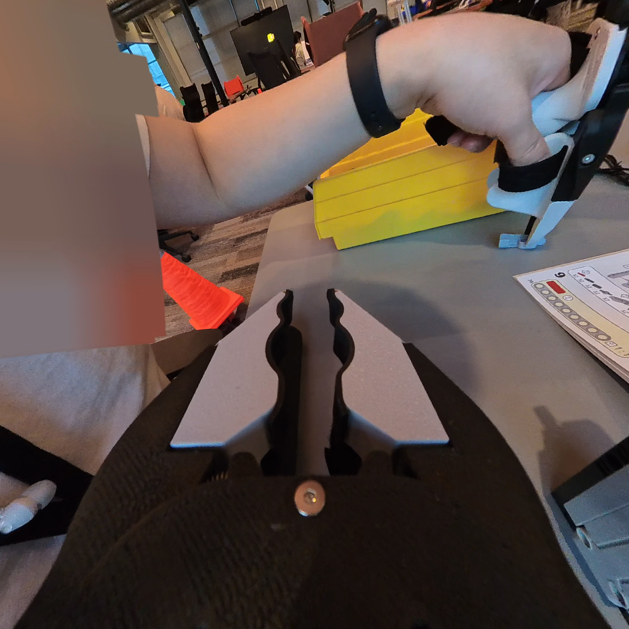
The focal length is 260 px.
The depth of the surface at (x=557, y=46) is 16.2 cm.
In camera coordinates, the surface at (x=554, y=126) has a depth of 19.0 cm.
From the viewpoint of this photo, the surface at (x=252, y=249) is 204.4 cm away.
